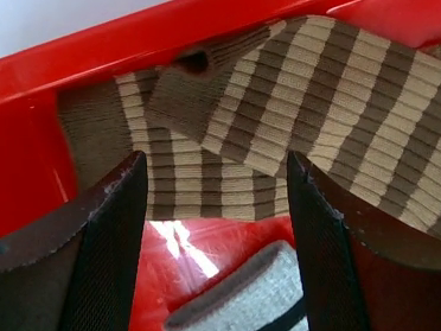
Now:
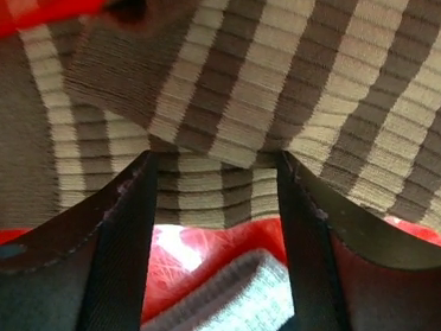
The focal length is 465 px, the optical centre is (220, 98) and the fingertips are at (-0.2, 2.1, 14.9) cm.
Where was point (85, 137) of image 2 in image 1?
[157, 151]
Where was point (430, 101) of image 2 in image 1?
[405, 127]
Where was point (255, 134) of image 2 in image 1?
[278, 148]
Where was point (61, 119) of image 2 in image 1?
[140, 138]
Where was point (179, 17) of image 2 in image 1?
[225, 66]
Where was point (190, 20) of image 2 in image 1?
[232, 68]
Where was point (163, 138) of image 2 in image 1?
[211, 151]
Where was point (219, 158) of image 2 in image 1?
[252, 166]
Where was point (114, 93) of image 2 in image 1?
[179, 117]
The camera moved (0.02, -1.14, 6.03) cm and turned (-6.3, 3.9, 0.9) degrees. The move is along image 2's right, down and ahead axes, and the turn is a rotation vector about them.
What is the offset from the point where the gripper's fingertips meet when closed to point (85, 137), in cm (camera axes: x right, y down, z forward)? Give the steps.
Match in image 1: (157, 151)
Lens distortion: small
Corrected for the turn = (157, 151) rotated by (6.3, -3.9, -0.9) degrees = (125, 101)
Parallax in x = 125 - 85 = 40 px
Pixels from centre = 125 - 220 = -95 px
Depth = (focal length · move right - pixels from centre · move ahead) / parallax = (465 · 0.02 - (-95) · 6.03) / 40 = (9.3 - (-572.85)) / 40 = 582.15 / 40 = 14.6 cm
Right of the camera = (x - centre x) · depth / focal length = (85 - 220) · 14.6 / 465 = -4.2 cm
Down from the camera = (y - centre y) · depth / focal length = (137 - 98) · 14.6 / 465 = 1.2 cm
From the fingertips = (right, down, depth) - fingertips = (-4.2, 1.2, 14.6) - (-0.2, 2.1, 14.9) = (-4.0, -0.9, -0.3) cm
Between the fingers? maybe
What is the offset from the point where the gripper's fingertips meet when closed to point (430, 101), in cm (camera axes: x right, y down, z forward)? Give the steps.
Match in image 1: (405, 127)
Lens distortion: small
Corrected for the turn = (405, 127) rotated by (6.3, -3.9, -0.9) degrees = (369, 73)
Parallax in x = 369 - 430 = -61 px
Pixels from centre = 369 - 220 = 149 px
Depth = (focal length · move right - pixels from centre · move ahead) / parallax = (465 · 0.02 - 149 · 6.03) / (-61) = (9.3 - 898.47) / (-61) = -889.17 / (-61) = 14.6 cm
Right of the camera = (x - centre x) · depth / focal length = (430 - 220) · 14.6 / 465 = 6.6 cm
Down from the camera = (y - centre y) · depth / focal length = (101 - 98) · 14.6 / 465 = 0.1 cm
From the fingertips = (right, down, depth) - fingertips = (6.6, 0.1, 14.6) - (-0.2, 2.1, 14.9) = (6.8, -2.0, -0.3) cm
Between the fingers? no
